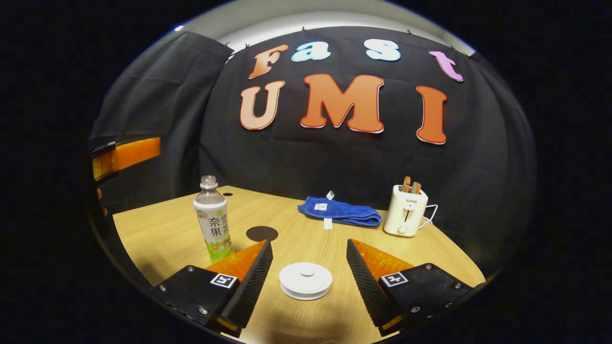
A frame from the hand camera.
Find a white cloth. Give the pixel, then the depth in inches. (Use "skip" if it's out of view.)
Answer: skip
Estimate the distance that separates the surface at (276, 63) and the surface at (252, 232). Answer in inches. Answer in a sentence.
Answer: Measured in 3D, the distance from the surface at (276, 63) to the surface at (252, 232) is 38.7 inches.
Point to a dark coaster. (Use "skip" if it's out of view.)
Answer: (261, 233)
